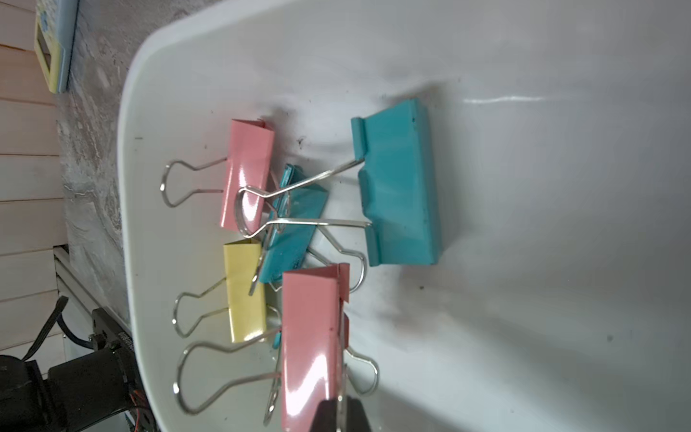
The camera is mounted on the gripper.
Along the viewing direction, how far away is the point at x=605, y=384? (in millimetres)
It's 96 millimetres away.
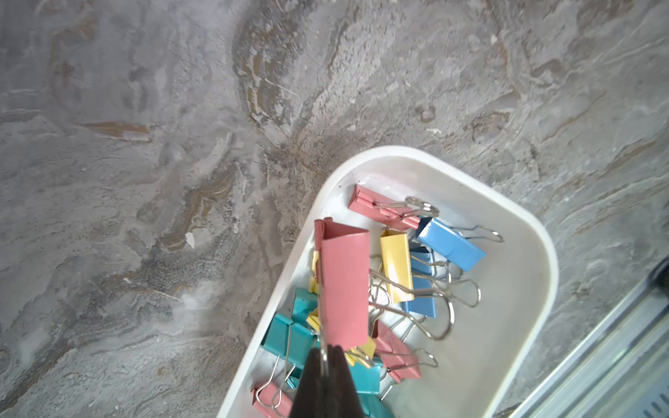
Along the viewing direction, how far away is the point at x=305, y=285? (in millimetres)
It's 204 millimetres away.
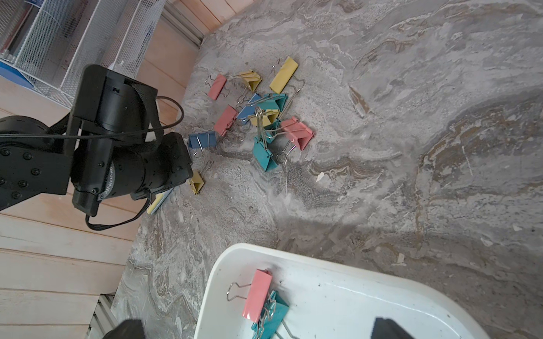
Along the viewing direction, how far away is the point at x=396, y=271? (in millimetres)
It's 224 millimetres away.
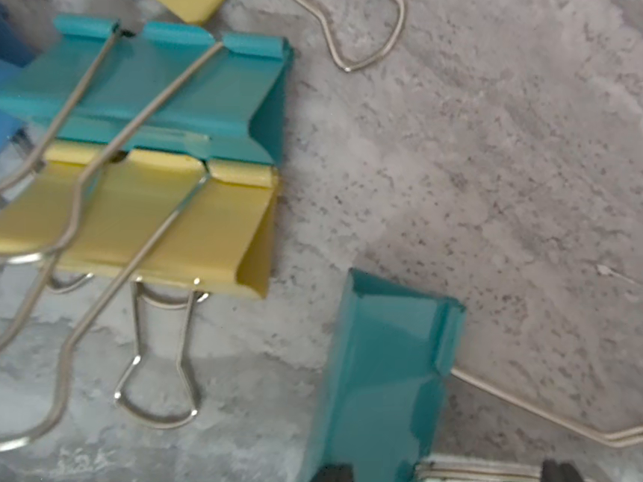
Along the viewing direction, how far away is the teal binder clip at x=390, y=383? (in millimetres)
It's 100 millimetres away.
